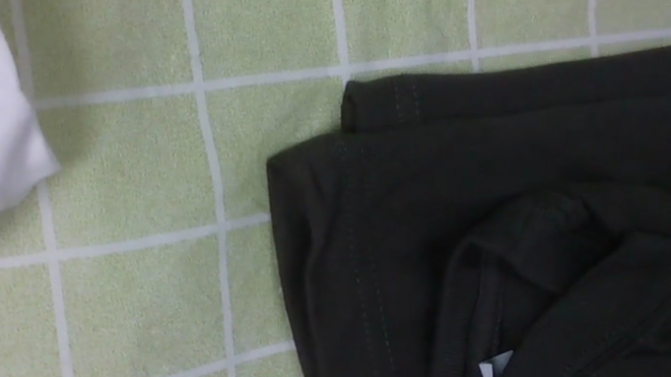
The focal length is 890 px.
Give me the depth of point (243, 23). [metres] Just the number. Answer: 0.248
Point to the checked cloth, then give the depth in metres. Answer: (139, 319), 0.236m
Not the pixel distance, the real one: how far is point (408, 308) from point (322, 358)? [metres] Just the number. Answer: 0.031
